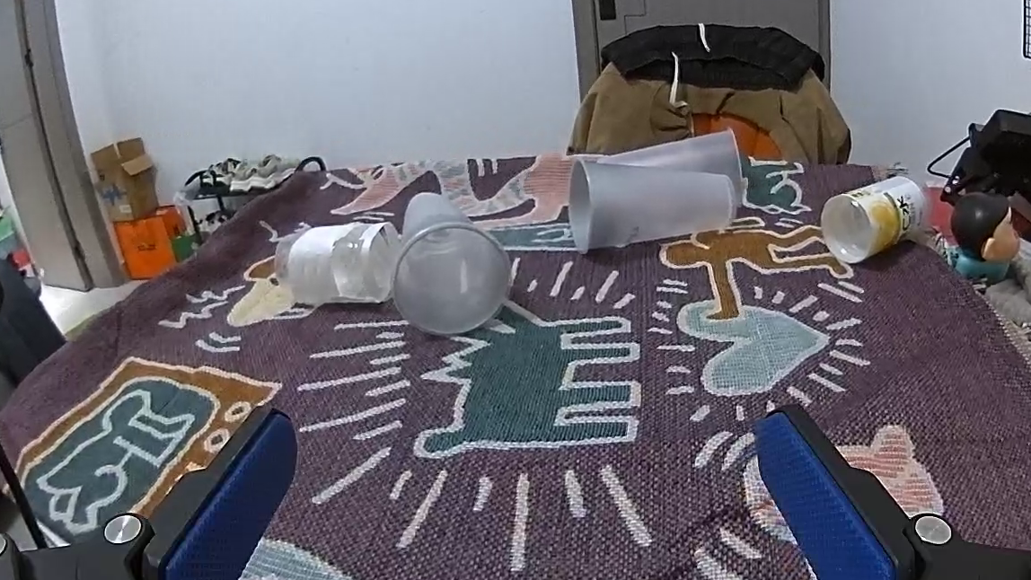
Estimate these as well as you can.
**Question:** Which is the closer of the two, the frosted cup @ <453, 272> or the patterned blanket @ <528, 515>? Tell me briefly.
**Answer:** That's the patterned blanket.

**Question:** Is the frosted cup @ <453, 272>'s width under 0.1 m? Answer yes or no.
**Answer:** yes

